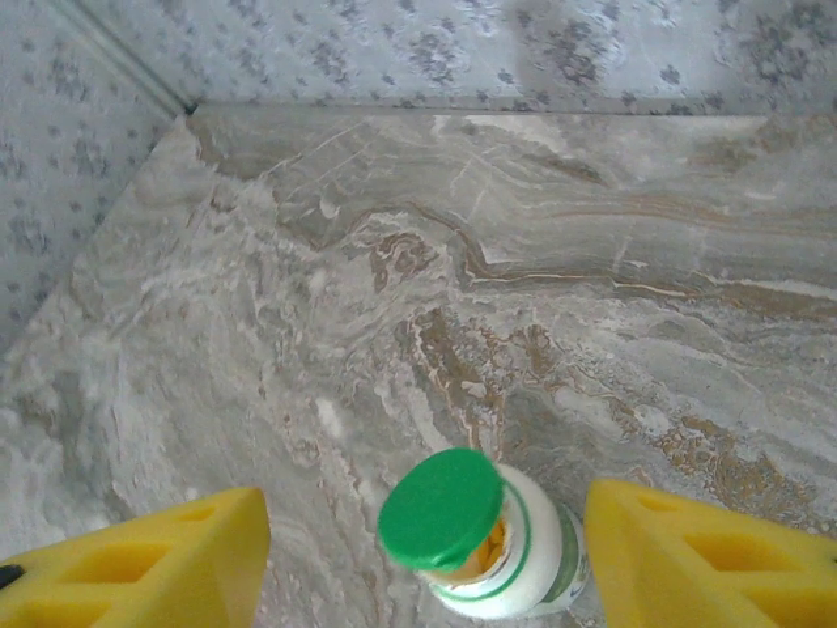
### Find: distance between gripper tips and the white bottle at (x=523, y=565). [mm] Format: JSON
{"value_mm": 78}

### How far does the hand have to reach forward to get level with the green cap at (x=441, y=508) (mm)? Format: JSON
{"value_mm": 40}

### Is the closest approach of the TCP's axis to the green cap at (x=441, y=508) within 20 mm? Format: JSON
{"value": false}

